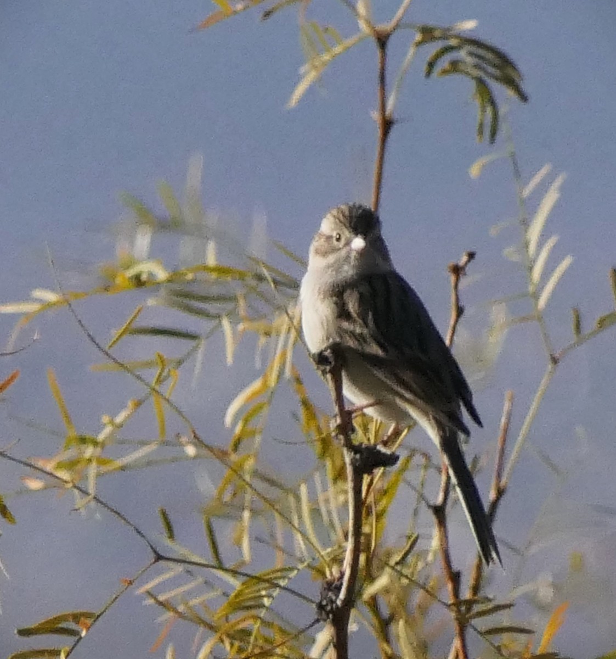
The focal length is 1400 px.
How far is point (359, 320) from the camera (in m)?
0.445
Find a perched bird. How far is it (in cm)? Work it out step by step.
Pixel: (387, 346)
Opposite edges: (321, 222), (497, 559)
Size in the image = sqrt((497 - 321)^2 + (559 - 222)^2) = 380 px
Physical size ≈ 12.0 cm
Depth = focal length * physical size / size in the image = 1400 * 12.0 / 380 = 44.2 cm
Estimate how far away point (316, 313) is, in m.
0.448
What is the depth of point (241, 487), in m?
0.352
